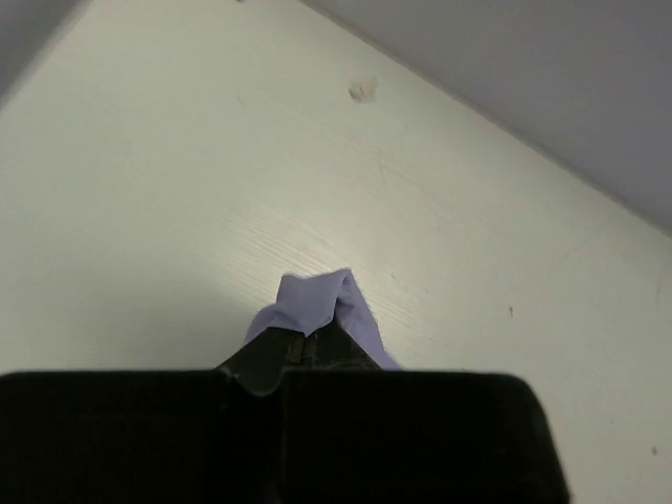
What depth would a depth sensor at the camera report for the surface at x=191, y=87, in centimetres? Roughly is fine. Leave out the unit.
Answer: 39
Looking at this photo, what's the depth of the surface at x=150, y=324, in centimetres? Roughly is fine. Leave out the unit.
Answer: 35
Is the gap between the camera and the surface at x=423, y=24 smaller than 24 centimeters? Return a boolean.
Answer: false
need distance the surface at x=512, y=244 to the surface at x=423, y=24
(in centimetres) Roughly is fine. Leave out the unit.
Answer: 22
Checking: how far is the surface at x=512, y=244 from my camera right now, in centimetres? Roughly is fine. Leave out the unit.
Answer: 41
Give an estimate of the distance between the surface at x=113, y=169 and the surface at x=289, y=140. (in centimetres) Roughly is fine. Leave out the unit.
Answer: 16
